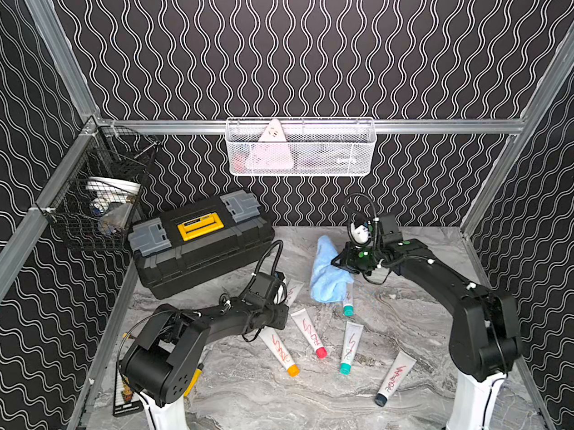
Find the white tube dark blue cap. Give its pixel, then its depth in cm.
(405, 362), 91.2 cm
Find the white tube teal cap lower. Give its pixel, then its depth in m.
(352, 334), 0.953 m
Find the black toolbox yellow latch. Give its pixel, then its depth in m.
(201, 243), 0.963 m
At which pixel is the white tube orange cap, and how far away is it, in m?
(270, 335), 0.947 m
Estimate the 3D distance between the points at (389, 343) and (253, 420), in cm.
42.1
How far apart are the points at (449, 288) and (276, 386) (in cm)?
50.6
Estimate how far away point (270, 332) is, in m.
0.952
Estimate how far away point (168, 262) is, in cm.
93.1
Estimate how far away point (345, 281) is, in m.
0.898
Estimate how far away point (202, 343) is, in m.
0.521
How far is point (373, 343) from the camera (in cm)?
95.3
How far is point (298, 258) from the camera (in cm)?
114.2
